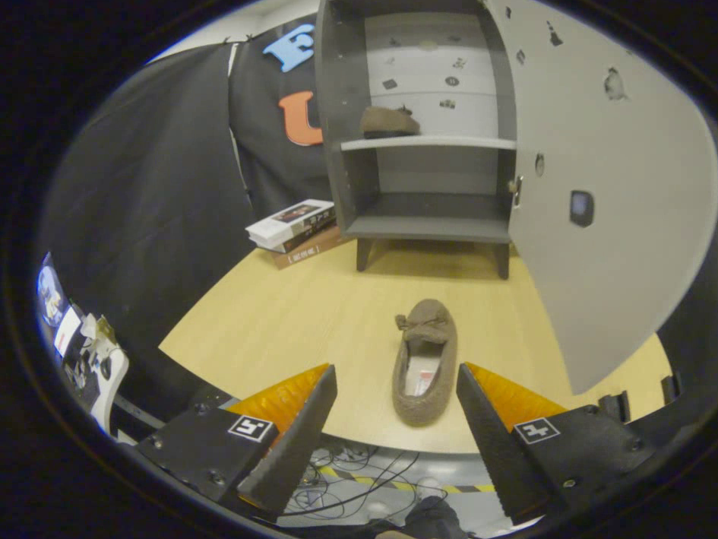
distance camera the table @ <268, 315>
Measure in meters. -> Estimated at 0.507m.
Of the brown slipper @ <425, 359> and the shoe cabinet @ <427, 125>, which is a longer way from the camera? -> The shoe cabinet is the more distant one.
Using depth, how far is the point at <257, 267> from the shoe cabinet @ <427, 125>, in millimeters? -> I'd say 672mm.
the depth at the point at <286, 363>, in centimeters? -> Roughly 38.1cm from the viewpoint.
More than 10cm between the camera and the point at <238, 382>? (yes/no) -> yes
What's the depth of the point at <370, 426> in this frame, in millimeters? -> Depth: 262mm.
